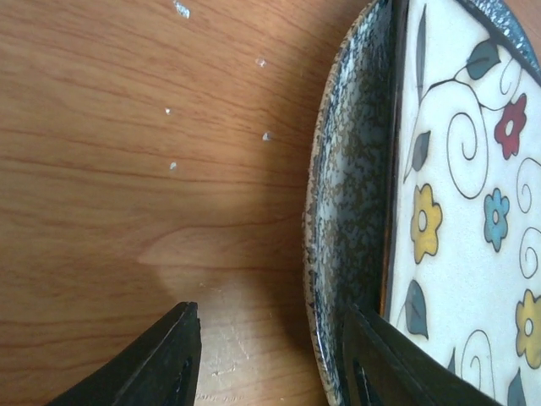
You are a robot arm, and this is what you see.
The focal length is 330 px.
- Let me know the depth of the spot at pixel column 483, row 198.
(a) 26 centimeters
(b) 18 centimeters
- b
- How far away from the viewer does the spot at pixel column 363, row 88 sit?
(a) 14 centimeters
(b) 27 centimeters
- a
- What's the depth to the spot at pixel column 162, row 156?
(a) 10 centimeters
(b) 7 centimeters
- a
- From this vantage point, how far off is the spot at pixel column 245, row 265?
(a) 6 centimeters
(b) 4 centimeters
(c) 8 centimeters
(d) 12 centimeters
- d
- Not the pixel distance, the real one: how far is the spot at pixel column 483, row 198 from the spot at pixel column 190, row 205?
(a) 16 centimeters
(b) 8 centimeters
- a
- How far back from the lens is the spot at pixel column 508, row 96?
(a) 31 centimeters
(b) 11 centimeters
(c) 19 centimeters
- c
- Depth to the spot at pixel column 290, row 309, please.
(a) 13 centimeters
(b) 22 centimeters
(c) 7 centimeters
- a
